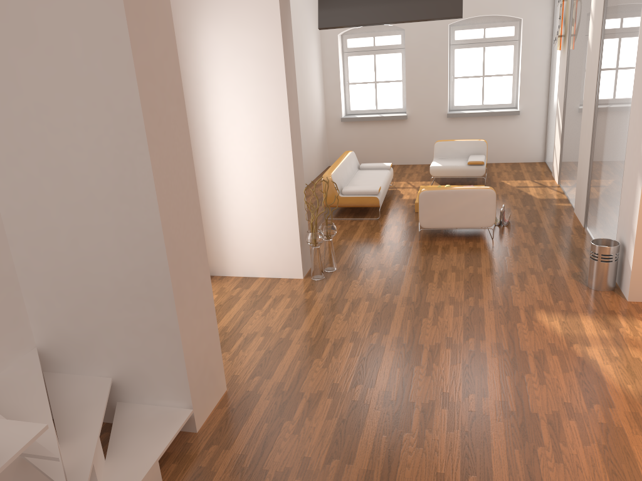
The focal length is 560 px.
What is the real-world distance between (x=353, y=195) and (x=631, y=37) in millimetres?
3895

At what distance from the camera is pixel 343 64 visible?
11.3 metres

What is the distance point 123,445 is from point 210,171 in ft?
10.6

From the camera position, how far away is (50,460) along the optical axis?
2697mm

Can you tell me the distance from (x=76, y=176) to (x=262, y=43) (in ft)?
8.89

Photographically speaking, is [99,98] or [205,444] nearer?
[99,98]

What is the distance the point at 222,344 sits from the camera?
483 cm

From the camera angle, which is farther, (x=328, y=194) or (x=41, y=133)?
(x=328, y=194)

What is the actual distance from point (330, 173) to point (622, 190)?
387cm

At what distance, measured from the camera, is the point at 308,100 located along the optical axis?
33.5 feet

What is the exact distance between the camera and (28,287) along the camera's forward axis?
3647mm

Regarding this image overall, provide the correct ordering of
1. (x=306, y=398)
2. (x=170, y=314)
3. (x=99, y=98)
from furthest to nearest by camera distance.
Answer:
(x=306, y=398), (x=170, y=314), (x=99, y=98)

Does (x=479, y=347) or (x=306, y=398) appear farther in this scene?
(x=479, y=347)

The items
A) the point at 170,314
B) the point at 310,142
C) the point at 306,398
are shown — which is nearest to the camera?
the point at 170,314

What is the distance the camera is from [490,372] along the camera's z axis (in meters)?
4.14

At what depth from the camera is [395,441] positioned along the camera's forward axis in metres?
3.50

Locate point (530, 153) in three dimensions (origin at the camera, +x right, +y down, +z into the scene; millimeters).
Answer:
(4040, -1685, 10710)

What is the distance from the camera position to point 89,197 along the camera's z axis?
3.30 m

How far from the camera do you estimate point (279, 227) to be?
19.5ft

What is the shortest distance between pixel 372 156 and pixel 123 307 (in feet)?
28.2

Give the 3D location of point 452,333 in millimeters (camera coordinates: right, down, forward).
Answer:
(1123, 792, 4730)

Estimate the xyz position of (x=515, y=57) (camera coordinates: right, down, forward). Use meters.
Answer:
(3.68, -3.46, 10.52)

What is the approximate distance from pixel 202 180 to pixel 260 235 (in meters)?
0.86
